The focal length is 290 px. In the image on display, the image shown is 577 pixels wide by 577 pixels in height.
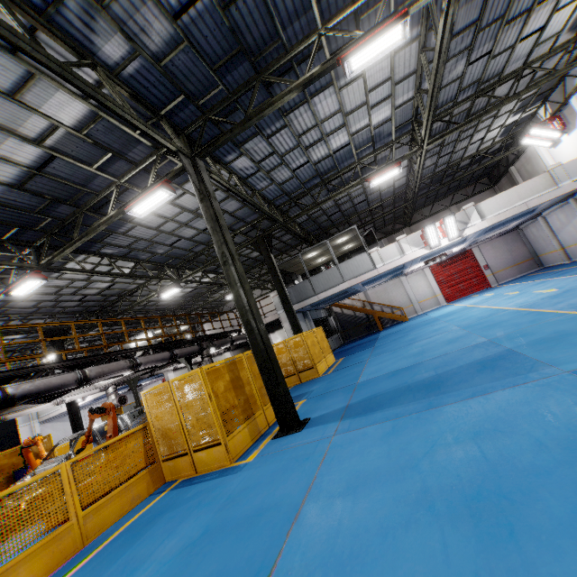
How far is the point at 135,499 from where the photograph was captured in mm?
6285

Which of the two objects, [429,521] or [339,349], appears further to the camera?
[339,349]

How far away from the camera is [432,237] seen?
624 inches

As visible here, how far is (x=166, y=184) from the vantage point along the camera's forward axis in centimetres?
890

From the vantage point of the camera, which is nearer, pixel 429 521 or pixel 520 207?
pixel 429 521

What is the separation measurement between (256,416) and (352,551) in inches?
222

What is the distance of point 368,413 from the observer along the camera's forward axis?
6207 mm

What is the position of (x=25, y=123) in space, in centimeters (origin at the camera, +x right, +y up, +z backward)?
(-634, 399, -696)

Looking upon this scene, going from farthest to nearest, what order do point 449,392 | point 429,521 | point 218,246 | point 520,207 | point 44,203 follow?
point 520,207, point 44,203, point 218,246, point 449,392, point 429,521

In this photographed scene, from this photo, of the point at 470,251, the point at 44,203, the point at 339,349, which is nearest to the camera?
the point at 44,203

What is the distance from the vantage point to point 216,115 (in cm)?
884

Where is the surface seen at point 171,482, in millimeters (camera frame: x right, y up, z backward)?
(-2768, -4606, -6840)

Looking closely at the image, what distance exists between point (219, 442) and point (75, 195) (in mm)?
9224

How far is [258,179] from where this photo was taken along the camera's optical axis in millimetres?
12891

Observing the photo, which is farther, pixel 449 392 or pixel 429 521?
pixel 449 392

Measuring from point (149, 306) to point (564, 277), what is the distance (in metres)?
27.2

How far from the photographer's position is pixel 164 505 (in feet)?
18.5

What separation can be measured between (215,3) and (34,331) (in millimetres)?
18910

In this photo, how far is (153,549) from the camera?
13.6ft

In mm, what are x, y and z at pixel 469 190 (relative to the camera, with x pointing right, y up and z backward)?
(16398, 8874, -26172)

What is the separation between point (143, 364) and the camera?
11414 mm

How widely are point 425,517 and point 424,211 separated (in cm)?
2883

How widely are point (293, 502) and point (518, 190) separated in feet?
60.0
